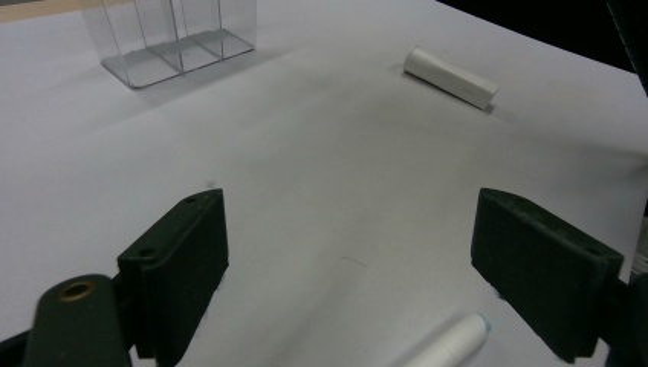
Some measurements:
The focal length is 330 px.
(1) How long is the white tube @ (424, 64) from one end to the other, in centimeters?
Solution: Looks like 8.5 cm.
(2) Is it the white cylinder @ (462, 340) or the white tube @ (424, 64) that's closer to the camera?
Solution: The white cylinder is in front.
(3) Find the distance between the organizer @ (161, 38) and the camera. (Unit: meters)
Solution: Its depth is about 0.248 m.
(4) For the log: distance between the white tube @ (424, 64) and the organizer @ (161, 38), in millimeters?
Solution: The distance is about 230 mm.
